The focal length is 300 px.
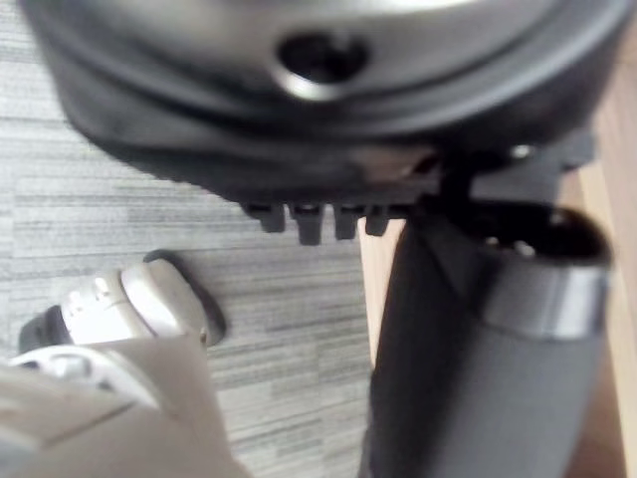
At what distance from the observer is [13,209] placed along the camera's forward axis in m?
0.465

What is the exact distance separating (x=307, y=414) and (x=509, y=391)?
2.033 feet

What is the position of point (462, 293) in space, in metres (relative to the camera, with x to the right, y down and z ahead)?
(0.022, 0.006, 0.050)

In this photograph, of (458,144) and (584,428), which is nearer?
(458,144)

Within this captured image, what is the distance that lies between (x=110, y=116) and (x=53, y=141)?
0.652 metres

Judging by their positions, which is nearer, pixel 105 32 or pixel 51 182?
pixel 105 32

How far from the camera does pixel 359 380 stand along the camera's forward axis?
63.6cm

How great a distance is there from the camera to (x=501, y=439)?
0.050 metres

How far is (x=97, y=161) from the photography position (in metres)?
0.514

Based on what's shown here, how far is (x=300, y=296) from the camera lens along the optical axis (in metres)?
0.610

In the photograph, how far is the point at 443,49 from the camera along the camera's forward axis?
0.126 ft

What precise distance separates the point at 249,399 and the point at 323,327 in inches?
7.65

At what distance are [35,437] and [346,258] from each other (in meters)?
0.590

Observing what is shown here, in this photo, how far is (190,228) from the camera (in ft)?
1.814

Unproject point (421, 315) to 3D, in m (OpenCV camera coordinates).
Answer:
(0.017, 0.011, 0.057)

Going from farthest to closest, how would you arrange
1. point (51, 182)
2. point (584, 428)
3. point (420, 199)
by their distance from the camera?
point (51, 182) → point (584, 428) → point (420, 199)

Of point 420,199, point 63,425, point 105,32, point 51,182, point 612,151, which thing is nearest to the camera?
point 105,32

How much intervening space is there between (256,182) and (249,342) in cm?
55.3

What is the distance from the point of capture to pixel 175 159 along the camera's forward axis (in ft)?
0.169

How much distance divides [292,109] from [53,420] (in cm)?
11.4

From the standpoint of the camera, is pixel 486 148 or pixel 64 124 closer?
pixel 486 148

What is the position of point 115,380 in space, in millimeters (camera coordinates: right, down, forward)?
(-91, 51, 125)

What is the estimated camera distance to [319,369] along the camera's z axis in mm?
609
